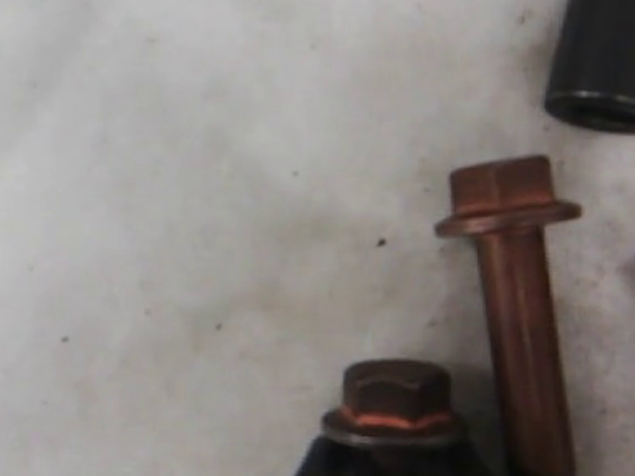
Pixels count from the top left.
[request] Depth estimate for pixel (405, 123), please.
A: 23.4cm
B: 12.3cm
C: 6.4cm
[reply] B
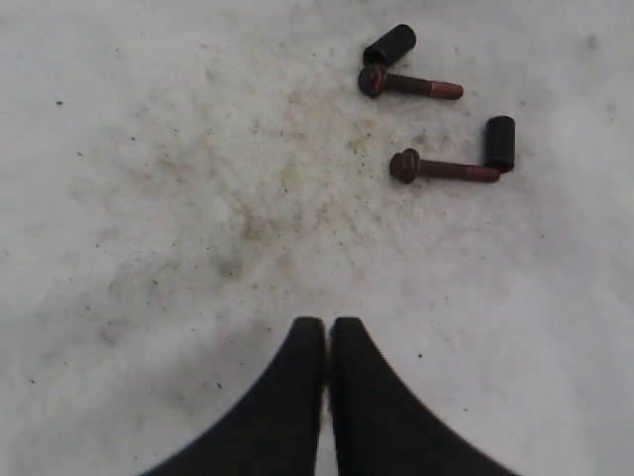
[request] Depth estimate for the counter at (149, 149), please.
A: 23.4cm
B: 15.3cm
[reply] A
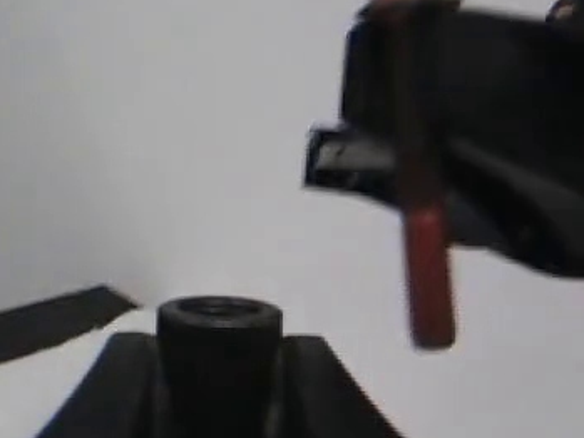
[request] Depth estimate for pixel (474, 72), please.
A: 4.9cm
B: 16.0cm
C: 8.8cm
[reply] B
